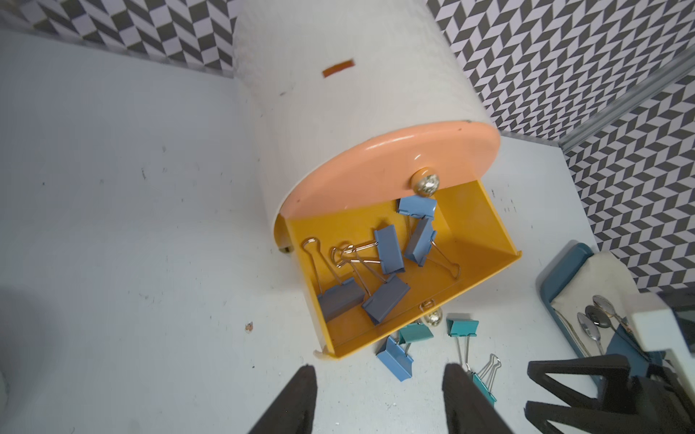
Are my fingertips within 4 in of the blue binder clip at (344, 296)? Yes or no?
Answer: No
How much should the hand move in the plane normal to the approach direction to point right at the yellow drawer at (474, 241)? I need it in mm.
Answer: The alignment correction needed for the yellow drawer at (474, 241) in gripper coordinates is 135 mm to the right and 61 mm down.
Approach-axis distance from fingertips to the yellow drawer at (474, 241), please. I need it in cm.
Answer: 20.8 cm in the pointing direction.
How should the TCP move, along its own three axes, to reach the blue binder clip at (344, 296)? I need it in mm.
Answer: It's 24 mm to the left, 80 mm down and 134 mm forward.
